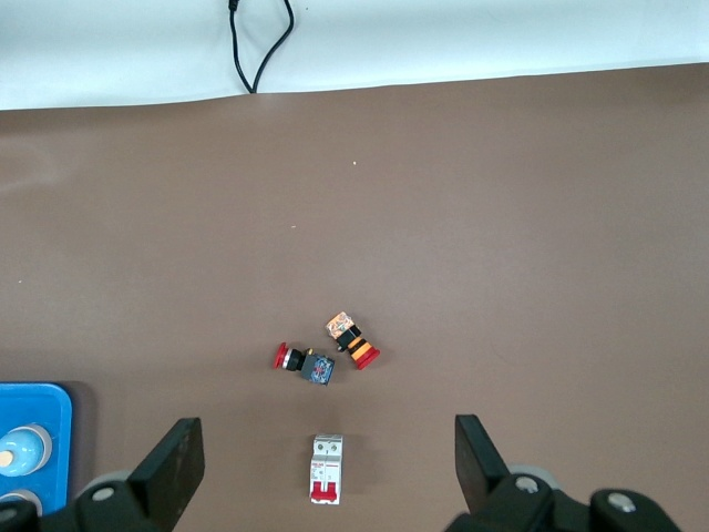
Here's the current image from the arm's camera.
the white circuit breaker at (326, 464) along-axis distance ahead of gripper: 33 centimetres.
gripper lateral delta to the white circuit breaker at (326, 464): Left: 2 centimetres.
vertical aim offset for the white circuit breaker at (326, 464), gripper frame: Down: 22 centimetres.
